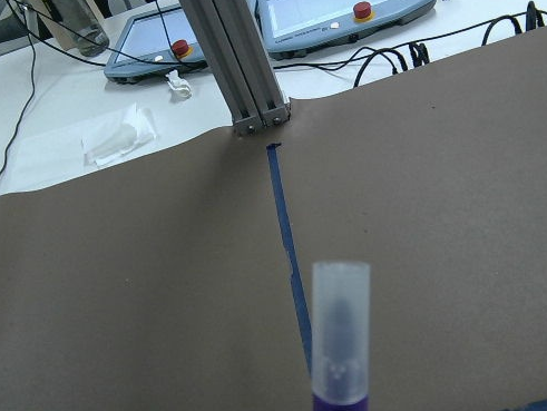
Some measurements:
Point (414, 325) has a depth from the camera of 40.6 centimetres.
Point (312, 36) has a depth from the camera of 85.5 centimetres.
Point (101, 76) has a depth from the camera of 104.1 centimetres.
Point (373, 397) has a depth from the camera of 38.1 centimetres.
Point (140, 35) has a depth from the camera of 103.8 centimetres.
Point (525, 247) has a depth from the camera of 41.9 centimetres.
